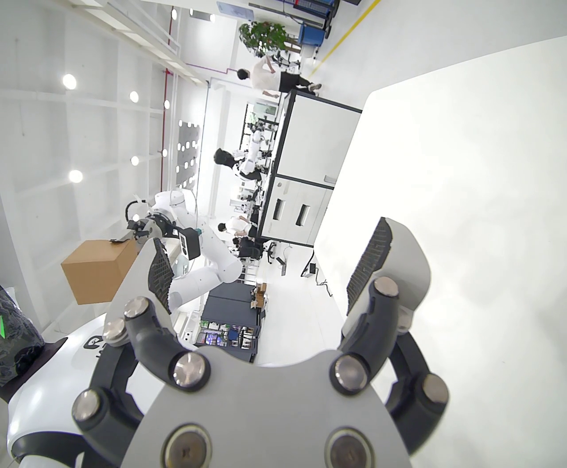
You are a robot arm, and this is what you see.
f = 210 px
Question: Quick one: point (481, 136) or point (151, 174), which is farther out from the camera?
Answer: I'd go with point (151, 174).

Question: What depth does the camera see point (174, 173) at?
Answer: Estimated at 6.33 m.

Question: Q: distance between point (191, 178) and point (269, 111)?
Answer: Approximately 3.09 m.

Question: What's the distance to point (326, 202) from the camera position?
Answer: 1.14 m from the camera.

Question: Check which of point (100, 170) and point (191, 178) is farther from the camera.
Answer: Point (191, 178) sits farther back.

Question: What is the depth value of point (269, 111)?
Answer: It's about 5.76 m away.

